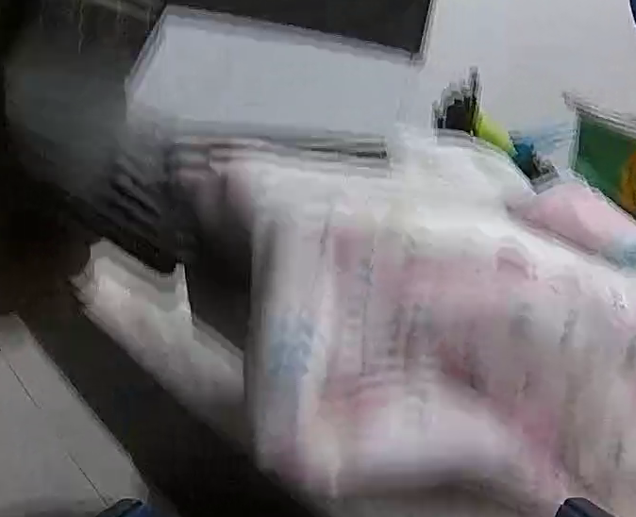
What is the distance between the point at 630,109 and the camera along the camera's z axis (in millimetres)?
2776

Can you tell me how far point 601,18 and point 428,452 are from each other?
3.138 meters

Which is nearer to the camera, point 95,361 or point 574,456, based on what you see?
point 574,456

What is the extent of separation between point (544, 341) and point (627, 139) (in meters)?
0.797

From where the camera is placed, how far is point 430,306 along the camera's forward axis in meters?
0.209

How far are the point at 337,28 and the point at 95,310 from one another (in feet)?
8.053

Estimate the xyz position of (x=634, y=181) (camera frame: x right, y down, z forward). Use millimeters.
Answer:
(429, -113, 891)

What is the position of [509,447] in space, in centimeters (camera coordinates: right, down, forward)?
(5.9, 5.8, 20.5)

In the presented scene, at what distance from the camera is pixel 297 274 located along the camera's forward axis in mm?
201

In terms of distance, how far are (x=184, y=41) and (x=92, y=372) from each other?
2084 mm

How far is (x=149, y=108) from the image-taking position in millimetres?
2259

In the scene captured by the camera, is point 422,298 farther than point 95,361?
No

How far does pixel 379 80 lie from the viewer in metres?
2.828

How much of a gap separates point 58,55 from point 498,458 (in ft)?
0.689

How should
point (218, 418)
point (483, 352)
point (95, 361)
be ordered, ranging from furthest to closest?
point (95, 361) > point (218, 418) > point (483, 352)

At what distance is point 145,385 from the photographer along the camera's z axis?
0.307 meters

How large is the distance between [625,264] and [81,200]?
561 mm

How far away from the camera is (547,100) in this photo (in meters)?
3.077

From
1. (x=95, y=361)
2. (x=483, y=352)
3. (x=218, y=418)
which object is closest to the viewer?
(x=483, y=352)

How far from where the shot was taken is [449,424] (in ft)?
0.657

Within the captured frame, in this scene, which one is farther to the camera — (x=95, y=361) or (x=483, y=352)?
(x=95, y=361)

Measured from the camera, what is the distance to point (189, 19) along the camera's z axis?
2244 mm

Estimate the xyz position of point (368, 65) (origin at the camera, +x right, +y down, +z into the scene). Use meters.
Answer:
(0.197, -0.783, 2.774)
